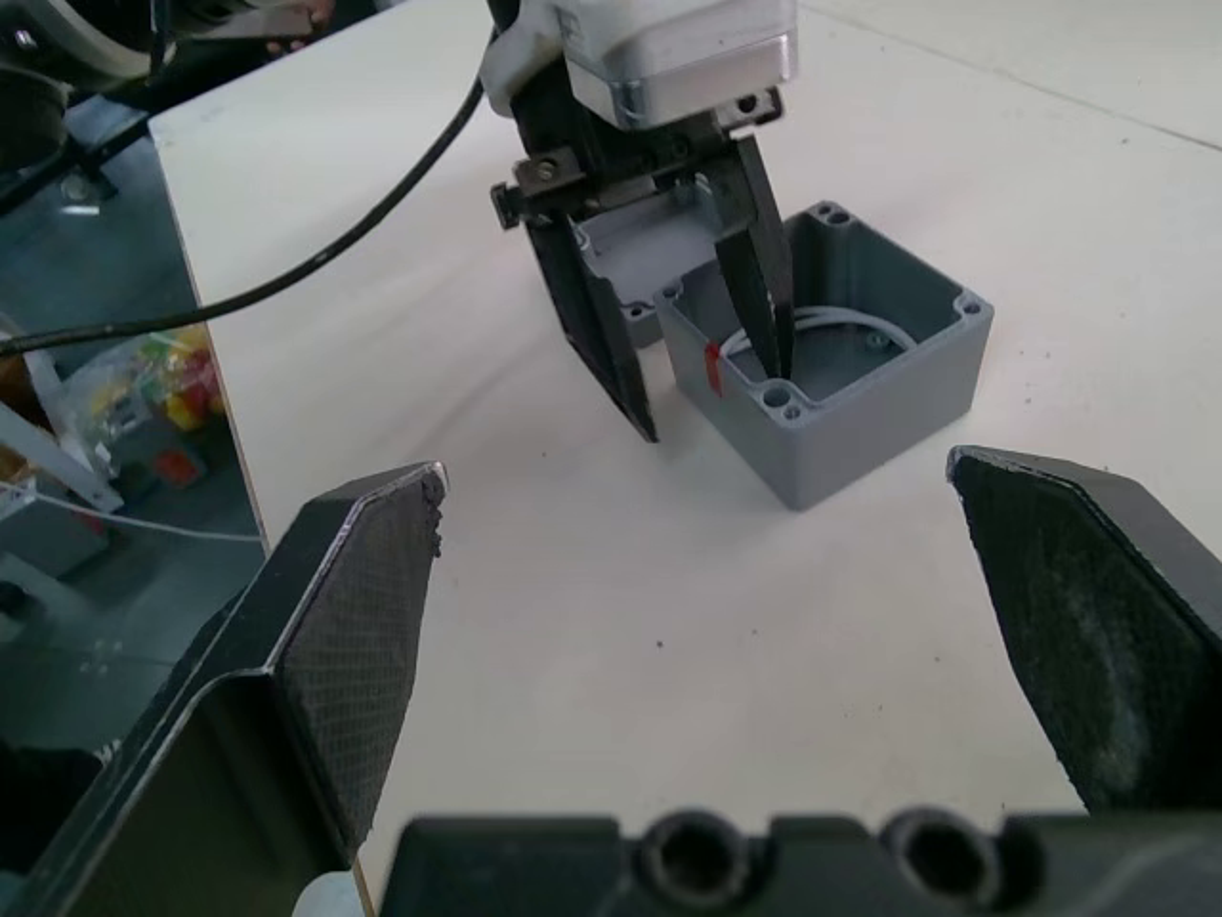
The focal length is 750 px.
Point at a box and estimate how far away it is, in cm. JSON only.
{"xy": [835, 348], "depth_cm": 25.5}
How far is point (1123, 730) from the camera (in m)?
0.068
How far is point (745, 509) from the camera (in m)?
0.231
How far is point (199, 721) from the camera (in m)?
0.057
